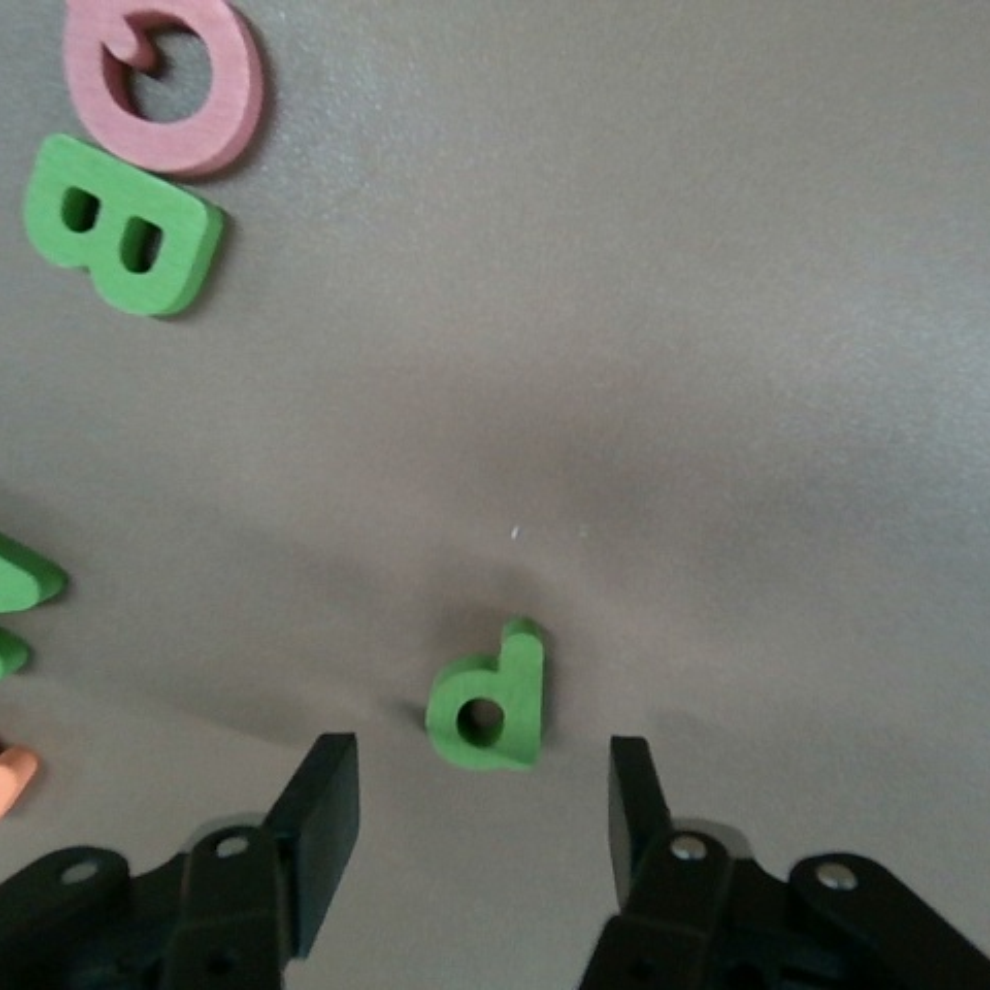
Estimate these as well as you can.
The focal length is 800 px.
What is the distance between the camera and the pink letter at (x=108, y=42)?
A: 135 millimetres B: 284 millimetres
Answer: A
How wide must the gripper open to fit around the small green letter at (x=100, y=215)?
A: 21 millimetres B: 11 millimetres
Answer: A
